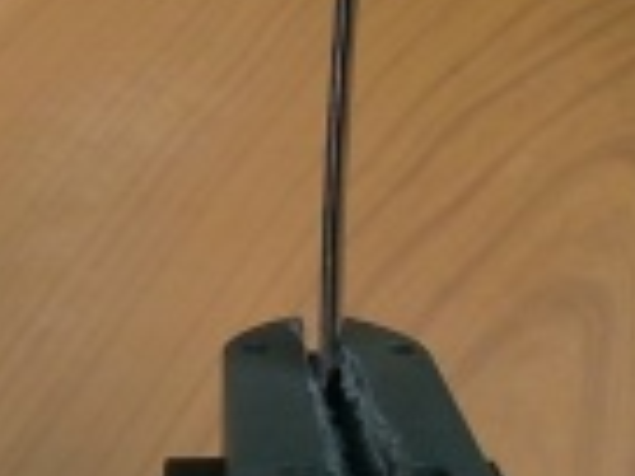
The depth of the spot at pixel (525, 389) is 19.1 cm.
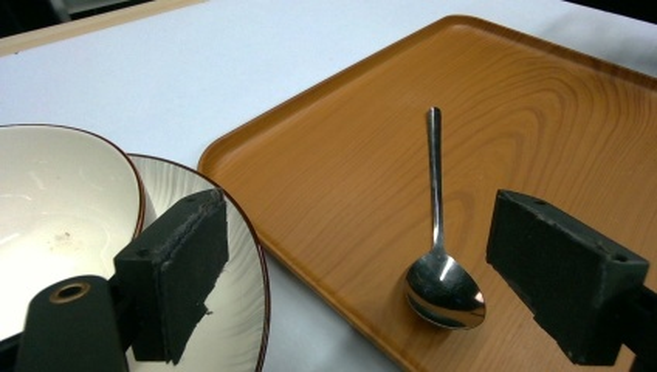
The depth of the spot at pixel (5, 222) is 13.9 cm.
